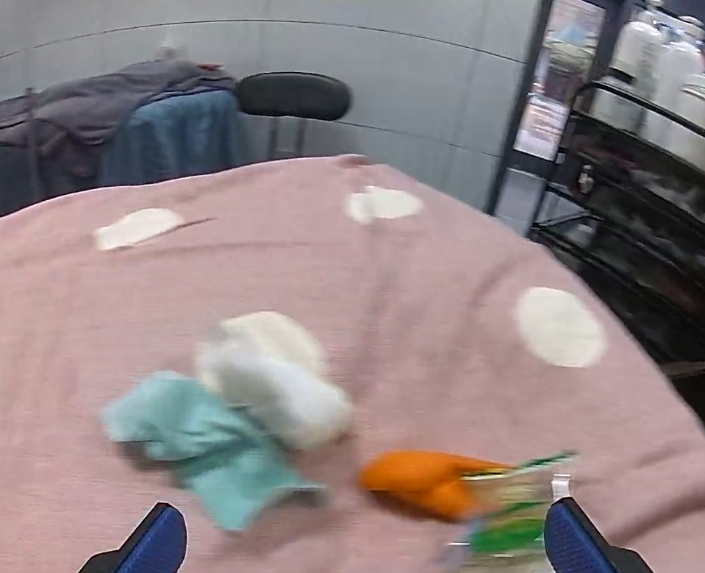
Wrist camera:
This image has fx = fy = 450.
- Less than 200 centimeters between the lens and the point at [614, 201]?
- yes
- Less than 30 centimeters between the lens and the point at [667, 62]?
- no
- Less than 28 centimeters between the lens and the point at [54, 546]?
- yes
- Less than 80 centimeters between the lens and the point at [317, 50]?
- no
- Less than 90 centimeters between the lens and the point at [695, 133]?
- yes
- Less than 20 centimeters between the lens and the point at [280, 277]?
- no
